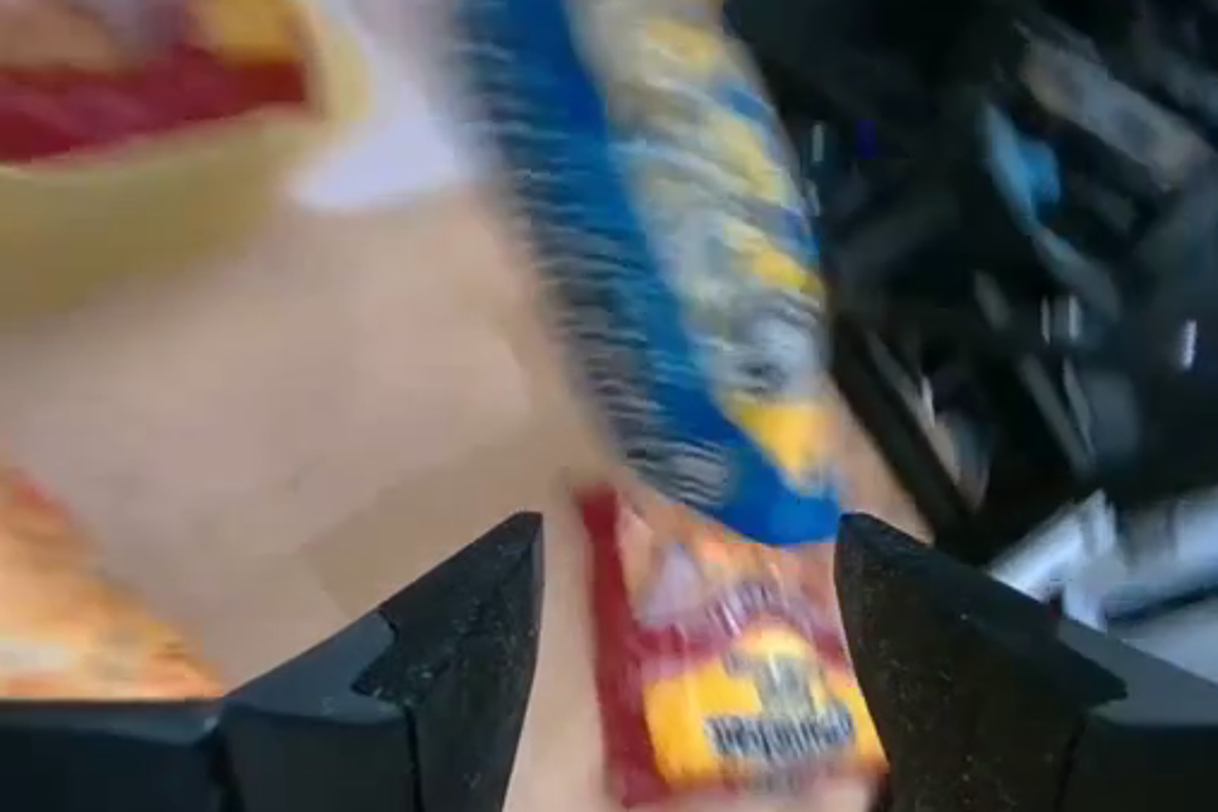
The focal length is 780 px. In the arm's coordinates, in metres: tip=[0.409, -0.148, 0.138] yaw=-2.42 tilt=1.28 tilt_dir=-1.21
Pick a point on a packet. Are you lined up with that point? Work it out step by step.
Packet: pixel (637, 54)
Going straight down, the gripper lands at: (174, 782)
Gap right in the image ≈ -0.031 m (measured in the arm's xy plane; from this camera angle, the point appears right of the landing spot)
Gap up in the image ≈ 0.079 m
Image right, in the arm's axes = (cos(yaw), sin(yaw)) = (cos(-2.42), sin(-2.42)) = (-0.751, -0.661)
Image up, in the arm's axes = (-sin(yaw), cos(yaw)) = (0.661, -0.751)
Move = gap right × image right + gap up × image up = -0.031 × (-0.751, -0.661) + 0.079 × (0.661, -0.751) = (0.075, -0.039) m
Goal = tip + move = (0.409, -0.148) + (0.075, -0.039) = (0.484, -0.187) m
Length of the move = √(0.075² + (-0.039)²) = 0.085 m
Lined up (within 0.02 m)? 0.085 ≥ 0.02, so no
